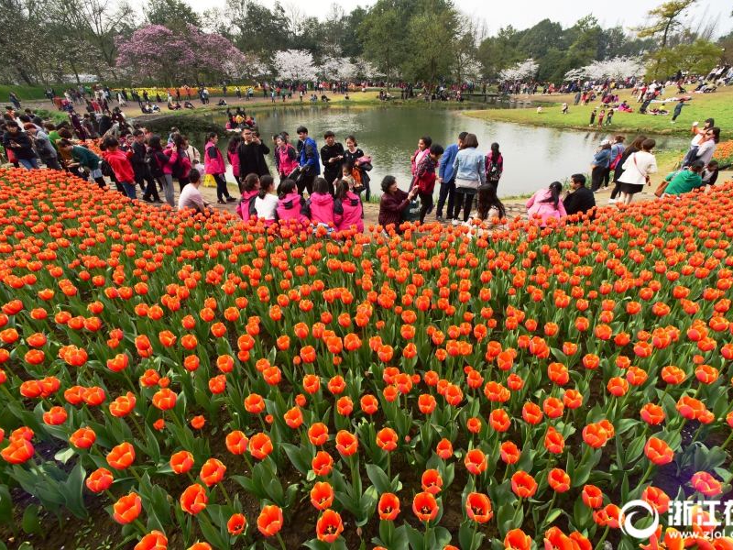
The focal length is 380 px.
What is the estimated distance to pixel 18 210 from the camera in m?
6.08

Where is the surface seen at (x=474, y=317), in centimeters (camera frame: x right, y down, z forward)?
(103, 41, 358)

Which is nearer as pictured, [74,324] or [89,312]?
[74,324]

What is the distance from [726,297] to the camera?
3720 mm

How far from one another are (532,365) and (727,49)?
89789mm

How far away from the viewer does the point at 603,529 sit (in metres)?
2.14

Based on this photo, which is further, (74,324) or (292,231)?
(292,231)

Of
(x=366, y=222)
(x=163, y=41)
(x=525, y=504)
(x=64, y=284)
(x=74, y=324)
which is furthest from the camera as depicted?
(x=163, y=41)

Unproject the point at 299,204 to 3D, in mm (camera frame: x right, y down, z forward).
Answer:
(-1087, -1137, 6155)

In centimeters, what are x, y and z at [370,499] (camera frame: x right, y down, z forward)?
(2, 124, 208)

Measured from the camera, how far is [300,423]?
2.24 metres

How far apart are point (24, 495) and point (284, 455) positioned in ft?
5.35

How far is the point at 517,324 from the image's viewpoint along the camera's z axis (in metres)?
2.94

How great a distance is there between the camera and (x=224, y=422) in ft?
9.72

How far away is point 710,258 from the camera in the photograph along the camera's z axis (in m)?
3.78

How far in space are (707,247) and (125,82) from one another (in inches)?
2490

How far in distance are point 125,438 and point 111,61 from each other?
203 ft

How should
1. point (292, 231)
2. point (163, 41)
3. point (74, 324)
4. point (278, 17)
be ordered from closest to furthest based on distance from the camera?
1. point (74, 324)
2. point (292, 231)
3. point (163, 41)
4. point (278, 17)

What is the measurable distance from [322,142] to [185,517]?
20.7 meters

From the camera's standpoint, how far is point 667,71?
139ft

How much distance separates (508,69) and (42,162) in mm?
75600

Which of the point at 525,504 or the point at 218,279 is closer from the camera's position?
the point at 525,504

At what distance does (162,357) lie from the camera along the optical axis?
314 centimetres
